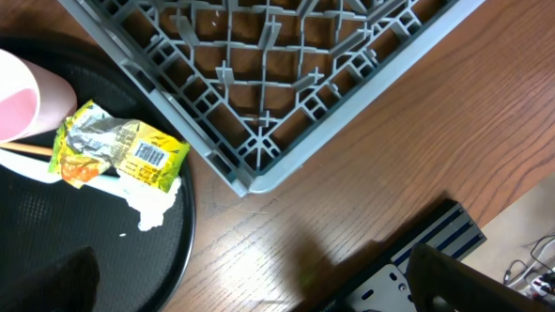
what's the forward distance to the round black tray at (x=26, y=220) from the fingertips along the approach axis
20cm
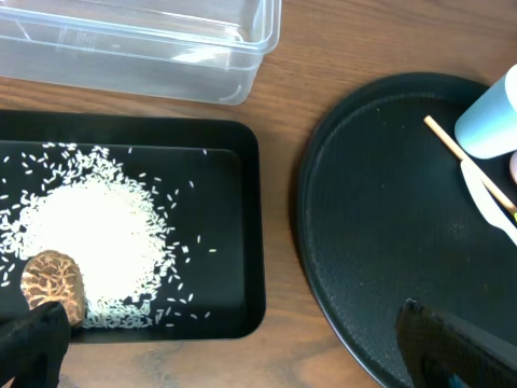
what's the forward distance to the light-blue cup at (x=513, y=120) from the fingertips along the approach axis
25cm
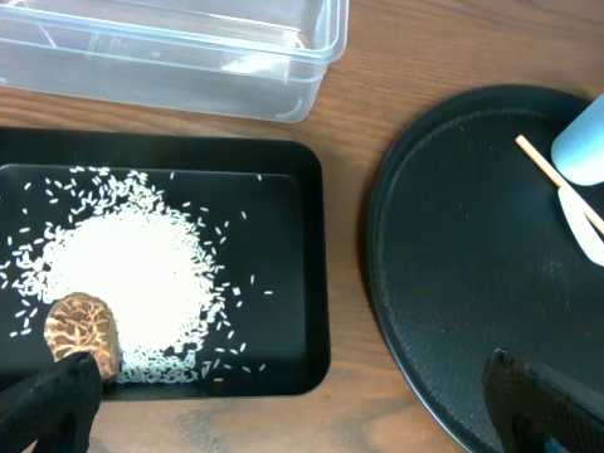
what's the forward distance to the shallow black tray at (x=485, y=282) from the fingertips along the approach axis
22cm
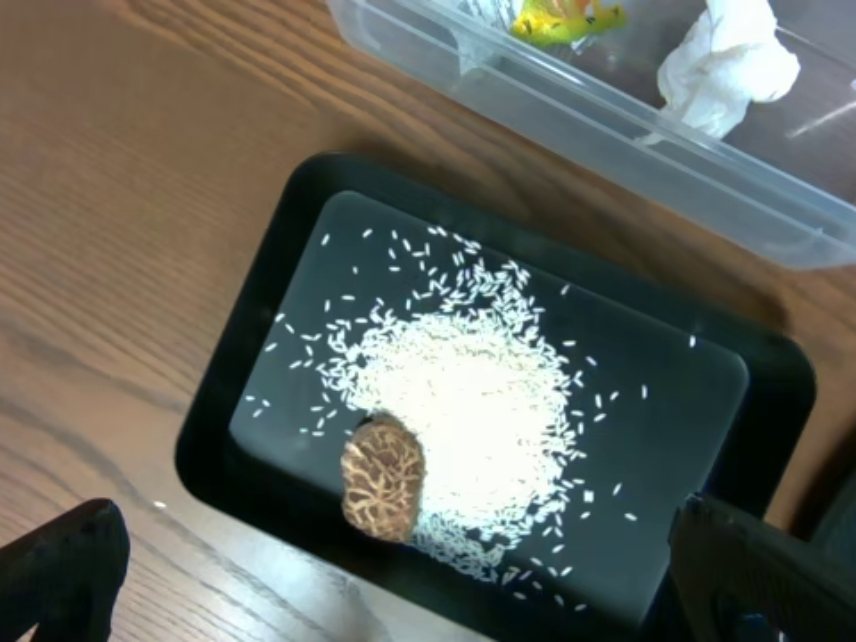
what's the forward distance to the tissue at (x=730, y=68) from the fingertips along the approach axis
23cm
